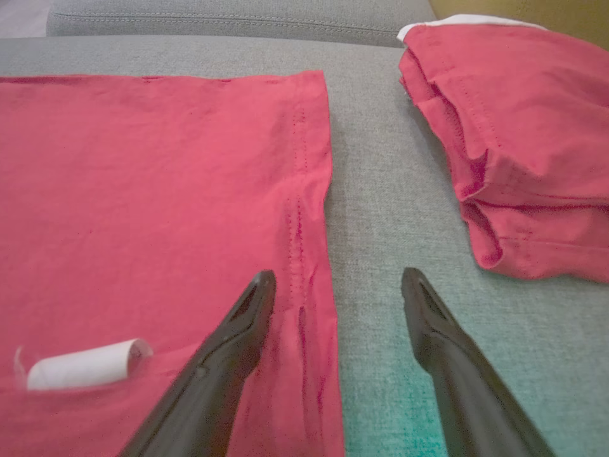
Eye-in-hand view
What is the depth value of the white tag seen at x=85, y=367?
8.4cm, roughly.
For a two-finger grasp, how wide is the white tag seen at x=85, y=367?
Looks like 1.1cm.
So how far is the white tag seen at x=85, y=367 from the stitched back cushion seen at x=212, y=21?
~43.4cm
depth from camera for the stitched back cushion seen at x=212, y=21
Close to 37.3cm.
